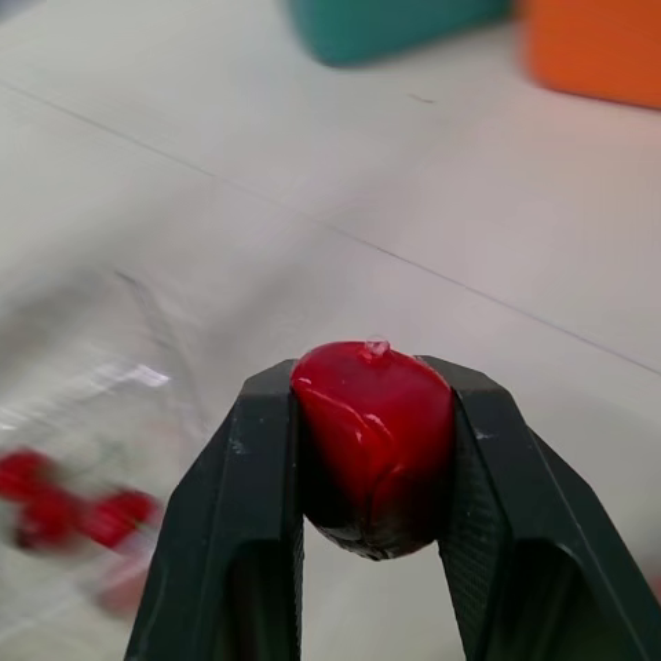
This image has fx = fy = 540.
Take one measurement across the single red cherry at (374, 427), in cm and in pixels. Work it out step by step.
Real size ≈ 3.1 cm
Opposite edges: (369, 342), (383, 558)
Size in the image = √((383 − 369)² + (558 − 342)²) = 216 px
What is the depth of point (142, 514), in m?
0.24
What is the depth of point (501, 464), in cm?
6.2
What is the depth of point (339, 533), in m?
0.07
